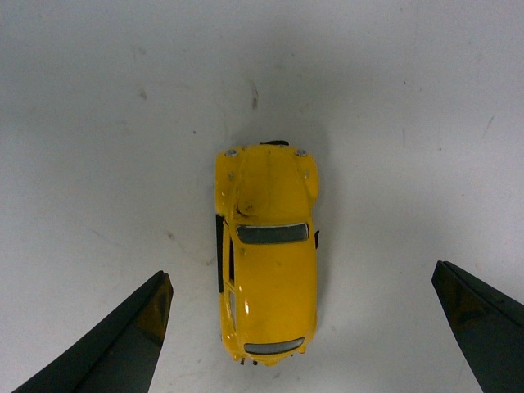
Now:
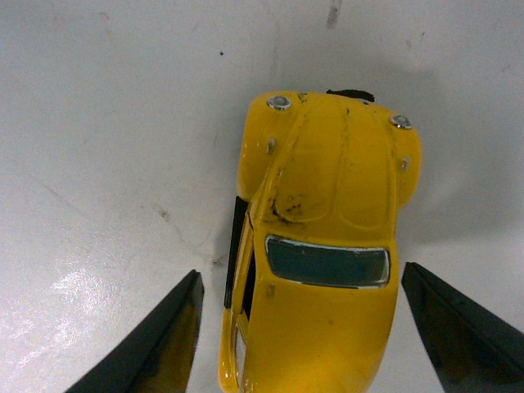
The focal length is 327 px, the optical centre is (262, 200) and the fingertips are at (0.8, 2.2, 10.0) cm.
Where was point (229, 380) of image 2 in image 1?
[231, 339]
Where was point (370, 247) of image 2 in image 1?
[296, 223]
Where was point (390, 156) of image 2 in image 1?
[297, 172]
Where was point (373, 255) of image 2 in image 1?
[299, 226]
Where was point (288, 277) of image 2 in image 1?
[251, 243]
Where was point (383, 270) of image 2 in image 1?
[305, 233]
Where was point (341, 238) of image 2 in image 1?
[278, 220]
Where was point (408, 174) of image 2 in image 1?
[310, 180]
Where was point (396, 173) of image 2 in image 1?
[302, 180]
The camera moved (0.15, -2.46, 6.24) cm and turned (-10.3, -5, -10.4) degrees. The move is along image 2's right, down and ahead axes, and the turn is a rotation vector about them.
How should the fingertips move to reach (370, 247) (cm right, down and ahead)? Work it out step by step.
Same point in image 1: (296, 223)
Lens distortion: small
Without the rotation = (296, 223) rotated by (10.3, 5, 10.4) degrees = (326, 173)
Parallax in y = 173 − 247 = -74 px
Pixels from centre = 173 − 200 = -27 px
Depth = (focal length × move down − pixels from centre × move ahead) ÷ parallax = (327 × (-2.46) − (-27) × 6.24) ÷ (-74) = (-804.42 − (-168.48)) ÷ (-74) = -635.94 ÷ (-74) = 8.6 cm
Right of the camera = (x − centre x) × depth ÷ focal length = (370 − 262) × 8.6 ÷ 327 = 2.8 cm
Down from the camera = (y − centre y) × depth ÷ focal length = (247 − 200) × 8.6 ÷ 327 = 1.2 cm
Offset = (right, down, depth) − fingertips = (2.8, 1.2, 8.6) − (0.8, 2.2, 10.0) = (2.0, -1.0, -1.4) cm
Between the fingers? maybe
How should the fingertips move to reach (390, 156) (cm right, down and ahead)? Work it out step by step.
Same point in image 1: (297, 172)
Lens distortion: small
Without the rotation = (297, 172) rotated by (10.3, 5, 10.4) degrees = (338, 121)
Parallax in x = 338 − 390 = -52 px
Pixels from centre = 338 − 262 = 76 px
Depth = (focal length × move right − pixels from centre × move ahead) ÷ parallax = (327 × 0.15 − 76 × 6.24) ÷ (-52) = (49.05 − 474.24) ÷ (-52) = -425.19 ÷ (-52) = 8.2 cm
Right of the camera = (x − centre x) × depth ÷ focal length = (390 − 262) × 8.2 ÷ 327 = 3.2 cm
Down from the camera = (y − centre y) × depth ÷ focal length = (156 − 200) × 8.2 ÷ 327 = -1.1 cm
Offset = (right, down, depth) − fingertips = (3.2, -1.1, 8.2) − (0.8, 2.2, 10.0) = (2.4, -3.3, -1.8) cm
Between the fingers? no
